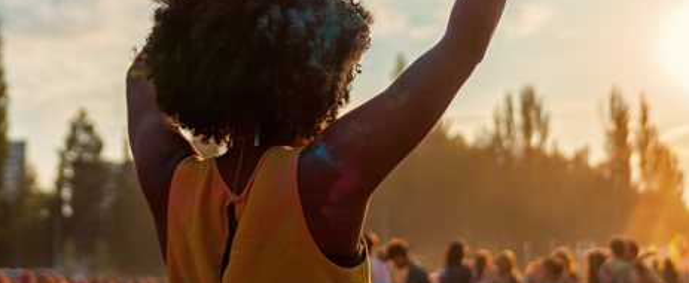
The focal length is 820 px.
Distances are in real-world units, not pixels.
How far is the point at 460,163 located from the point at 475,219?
4.03 meters

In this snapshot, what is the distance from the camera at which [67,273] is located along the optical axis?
66.1m

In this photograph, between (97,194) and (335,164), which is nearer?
(335,164)

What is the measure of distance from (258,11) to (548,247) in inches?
2381

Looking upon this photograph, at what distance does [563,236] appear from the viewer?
196 ft

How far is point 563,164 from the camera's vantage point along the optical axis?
61055 mm

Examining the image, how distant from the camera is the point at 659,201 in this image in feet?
205

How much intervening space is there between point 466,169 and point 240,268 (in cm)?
5533

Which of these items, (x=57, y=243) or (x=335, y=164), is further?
(x=57, y=243)

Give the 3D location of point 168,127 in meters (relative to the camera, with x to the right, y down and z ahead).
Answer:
(-0.34, -0.03, 1.60)

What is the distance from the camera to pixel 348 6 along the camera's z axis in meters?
1.45

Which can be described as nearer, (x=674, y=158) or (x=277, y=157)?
(x=277, y=157)

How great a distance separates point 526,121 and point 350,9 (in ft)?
188

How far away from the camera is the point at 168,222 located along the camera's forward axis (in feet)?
4.81

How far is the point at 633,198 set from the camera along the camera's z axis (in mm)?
60839

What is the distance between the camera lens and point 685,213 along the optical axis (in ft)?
225

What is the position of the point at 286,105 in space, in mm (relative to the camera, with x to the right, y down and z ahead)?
(-99, -62, 1394)

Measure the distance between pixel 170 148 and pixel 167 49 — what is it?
19 cm

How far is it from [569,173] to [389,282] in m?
52.9

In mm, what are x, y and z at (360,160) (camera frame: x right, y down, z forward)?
(25, 28, 1243)

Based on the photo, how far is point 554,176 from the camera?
58890 millimetres
